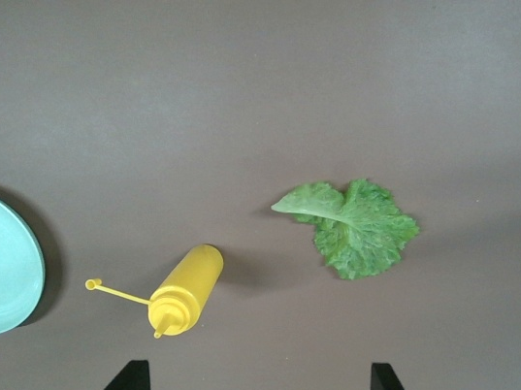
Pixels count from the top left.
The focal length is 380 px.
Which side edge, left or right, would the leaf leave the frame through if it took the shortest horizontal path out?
Right
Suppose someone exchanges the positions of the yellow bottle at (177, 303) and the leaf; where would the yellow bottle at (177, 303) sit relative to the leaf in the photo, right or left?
Right
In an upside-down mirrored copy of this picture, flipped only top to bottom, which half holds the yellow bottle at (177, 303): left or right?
Left
